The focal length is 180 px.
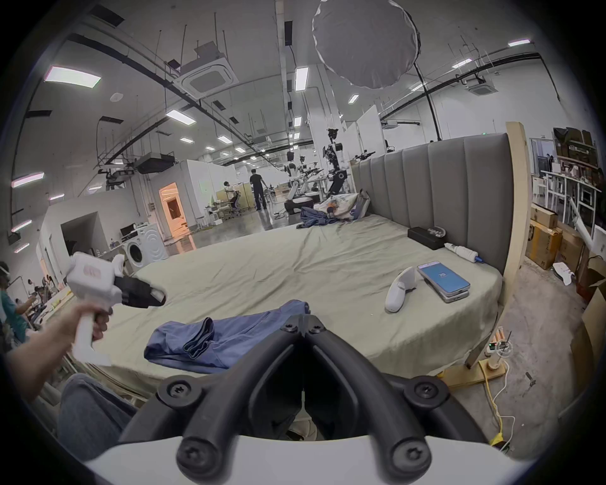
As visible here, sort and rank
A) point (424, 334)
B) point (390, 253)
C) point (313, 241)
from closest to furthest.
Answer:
point (424, 334)
point (390, 253)
point (313, 241)

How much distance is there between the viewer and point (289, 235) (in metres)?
1.037

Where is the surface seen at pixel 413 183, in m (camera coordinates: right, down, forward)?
(0.445, -0.239, 0.607)

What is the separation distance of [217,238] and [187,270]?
3.509 metres

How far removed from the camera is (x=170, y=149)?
215.15 inches

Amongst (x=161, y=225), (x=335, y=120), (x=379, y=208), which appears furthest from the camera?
(x=161, y=225)

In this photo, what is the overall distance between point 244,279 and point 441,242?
0.708 metres

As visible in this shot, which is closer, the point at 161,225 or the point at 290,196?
the point at 290,196

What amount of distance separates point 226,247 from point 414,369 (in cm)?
114.2

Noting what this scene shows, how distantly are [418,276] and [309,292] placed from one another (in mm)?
303

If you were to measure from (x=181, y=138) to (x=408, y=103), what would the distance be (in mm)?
9668

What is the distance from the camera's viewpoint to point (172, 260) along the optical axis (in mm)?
1145

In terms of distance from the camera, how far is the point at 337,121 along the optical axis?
5215 mm

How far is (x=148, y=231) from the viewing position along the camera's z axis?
2426 mm

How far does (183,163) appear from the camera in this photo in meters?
5.713

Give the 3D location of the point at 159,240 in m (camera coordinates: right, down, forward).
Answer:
(-2.706, -0.047, 2.682)

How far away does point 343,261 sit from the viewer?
59.4 centimetres

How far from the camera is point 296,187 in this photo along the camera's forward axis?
14.099 feet

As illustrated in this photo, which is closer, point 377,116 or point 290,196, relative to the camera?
point 377,116

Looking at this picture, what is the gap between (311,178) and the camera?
4132 millimetres

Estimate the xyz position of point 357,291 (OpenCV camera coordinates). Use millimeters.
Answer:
(137, 124, 432)

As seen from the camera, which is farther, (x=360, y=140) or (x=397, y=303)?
(x=360, y=140)

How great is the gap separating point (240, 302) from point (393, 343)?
414mm
